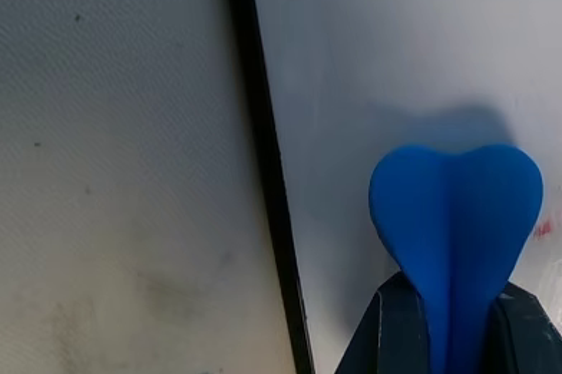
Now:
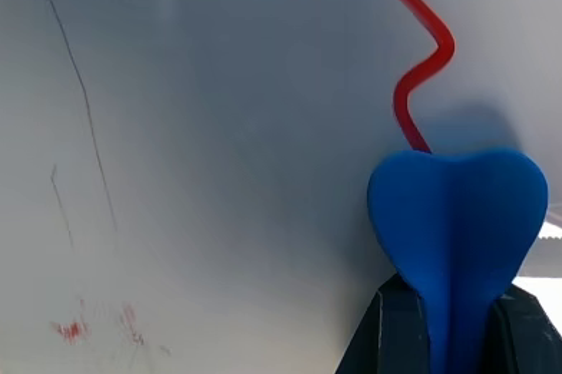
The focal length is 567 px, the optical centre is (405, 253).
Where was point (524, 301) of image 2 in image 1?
on the gripper
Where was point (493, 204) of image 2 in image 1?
moved
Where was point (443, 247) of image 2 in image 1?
moved
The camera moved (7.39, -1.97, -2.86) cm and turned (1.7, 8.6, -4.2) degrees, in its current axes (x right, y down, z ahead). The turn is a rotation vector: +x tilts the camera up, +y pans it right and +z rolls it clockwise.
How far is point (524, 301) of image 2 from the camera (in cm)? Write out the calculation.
Same point in image 1: it moves with the camera, so can't triangulate
Depth by eye: about 10.8 cm
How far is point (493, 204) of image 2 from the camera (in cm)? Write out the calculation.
Same point in image 1: it moved, so can't triangulate
Depth by eye: about 11.0 cm
